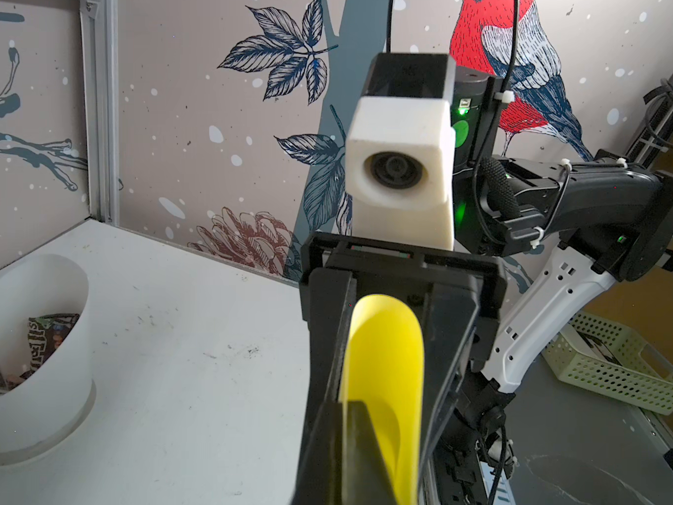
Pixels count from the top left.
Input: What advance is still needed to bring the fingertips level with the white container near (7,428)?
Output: Around 0.141 m to go.
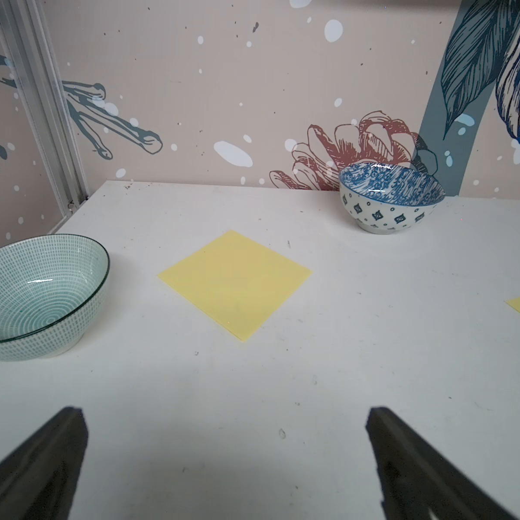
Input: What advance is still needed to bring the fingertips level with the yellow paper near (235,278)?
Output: Around 0.199 m to go.
